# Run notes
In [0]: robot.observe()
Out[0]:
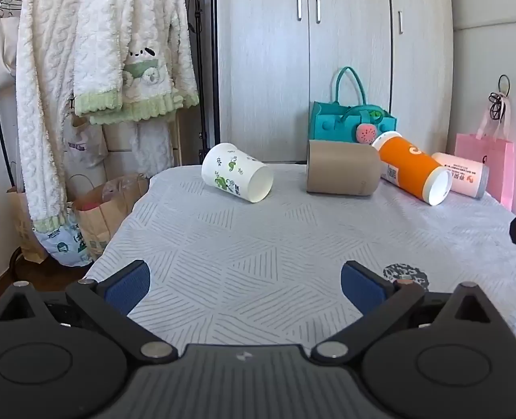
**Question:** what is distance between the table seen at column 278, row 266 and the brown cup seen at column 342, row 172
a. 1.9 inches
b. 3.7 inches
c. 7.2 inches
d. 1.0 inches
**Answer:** c.

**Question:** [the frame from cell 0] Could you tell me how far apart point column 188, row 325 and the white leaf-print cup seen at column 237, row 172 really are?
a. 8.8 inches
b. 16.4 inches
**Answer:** a.

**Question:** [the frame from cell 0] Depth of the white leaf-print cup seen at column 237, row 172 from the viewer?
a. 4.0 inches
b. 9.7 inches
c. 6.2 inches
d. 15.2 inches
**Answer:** d.

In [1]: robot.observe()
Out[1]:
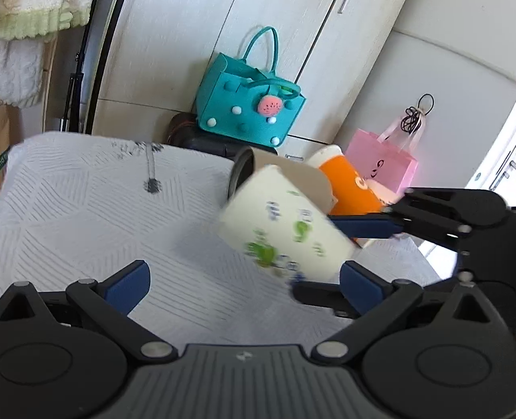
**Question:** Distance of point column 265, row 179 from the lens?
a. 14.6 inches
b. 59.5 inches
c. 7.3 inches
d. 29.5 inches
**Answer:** c.

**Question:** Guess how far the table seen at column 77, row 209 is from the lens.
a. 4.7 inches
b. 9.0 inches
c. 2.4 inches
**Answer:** b.

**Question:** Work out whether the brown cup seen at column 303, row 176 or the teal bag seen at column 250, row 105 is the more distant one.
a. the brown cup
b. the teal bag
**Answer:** b.

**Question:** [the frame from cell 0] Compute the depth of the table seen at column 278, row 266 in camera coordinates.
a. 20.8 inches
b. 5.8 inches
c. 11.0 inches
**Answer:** c.

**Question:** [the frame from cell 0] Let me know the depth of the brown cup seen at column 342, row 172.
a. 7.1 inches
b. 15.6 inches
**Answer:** b.

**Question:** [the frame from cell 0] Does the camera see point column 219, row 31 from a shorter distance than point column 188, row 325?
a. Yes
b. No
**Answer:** b.

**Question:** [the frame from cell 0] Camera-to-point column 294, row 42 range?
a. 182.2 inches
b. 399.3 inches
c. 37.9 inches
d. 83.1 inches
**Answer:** c.

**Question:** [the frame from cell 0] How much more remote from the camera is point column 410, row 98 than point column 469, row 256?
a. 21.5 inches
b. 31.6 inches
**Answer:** b.

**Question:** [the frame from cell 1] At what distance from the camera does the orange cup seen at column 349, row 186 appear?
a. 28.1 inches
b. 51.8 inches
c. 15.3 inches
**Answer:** c.

